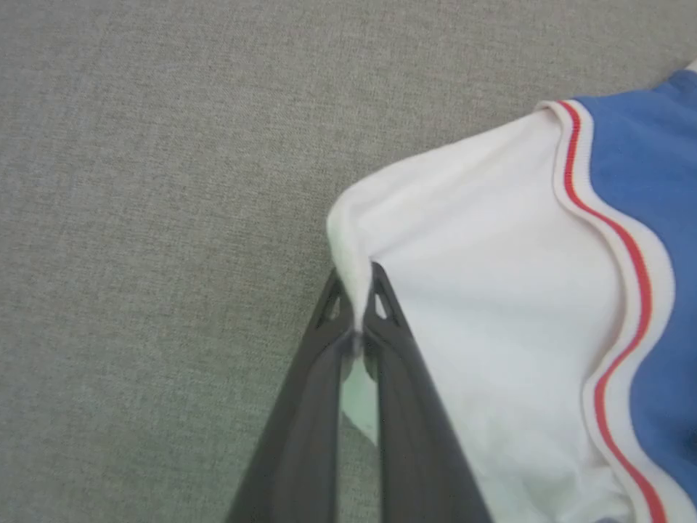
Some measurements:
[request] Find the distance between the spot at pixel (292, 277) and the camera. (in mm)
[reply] 134 mm
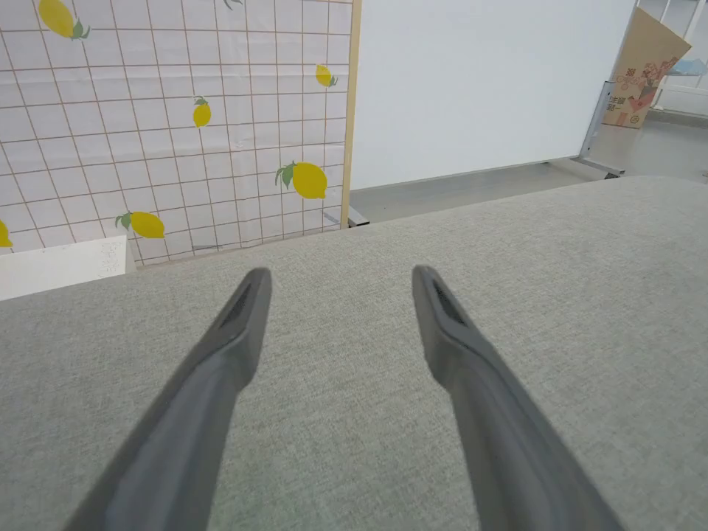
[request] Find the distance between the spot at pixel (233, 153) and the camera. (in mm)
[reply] 617 mm
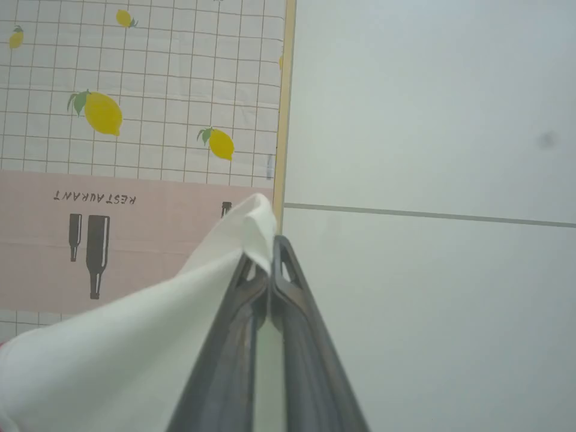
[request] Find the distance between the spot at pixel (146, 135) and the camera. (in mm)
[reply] 552 mm
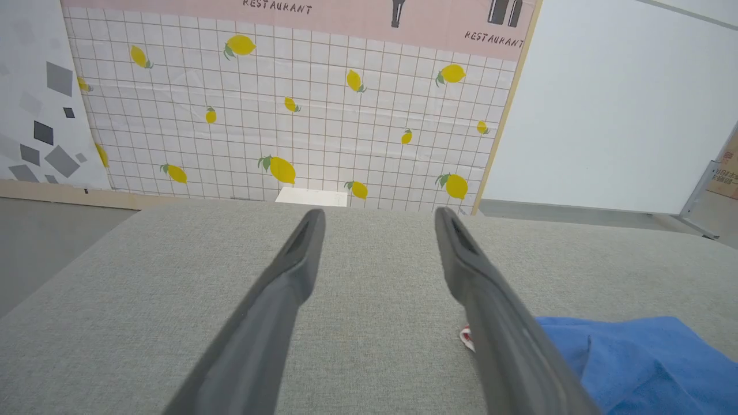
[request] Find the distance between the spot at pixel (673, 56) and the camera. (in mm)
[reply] 899 mm
